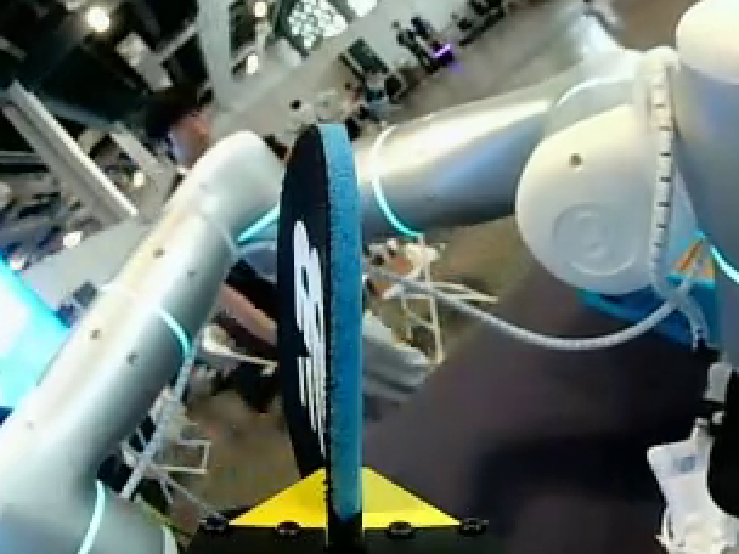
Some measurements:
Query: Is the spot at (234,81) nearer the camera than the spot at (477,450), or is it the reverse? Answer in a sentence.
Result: Out of the spot at (234,81) and the spot at (477,450), closest to the camera is the spot at (477,450).
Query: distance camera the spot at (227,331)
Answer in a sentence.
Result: The z-distance from the camera to the spot at (227,331) is 277 cm.
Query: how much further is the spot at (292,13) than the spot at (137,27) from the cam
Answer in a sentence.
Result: With the spot at (137,27) set to zero depth, the spot at (292,13) sits at 102 cm.
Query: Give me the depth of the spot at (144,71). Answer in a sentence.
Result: The camera depth at the spot at (144,71) is 732 cm.
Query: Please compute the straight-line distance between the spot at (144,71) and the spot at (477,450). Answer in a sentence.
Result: In the real scene, the spot at (144,71) and the spot at (477,450) are separated by 840 cm, point to point.
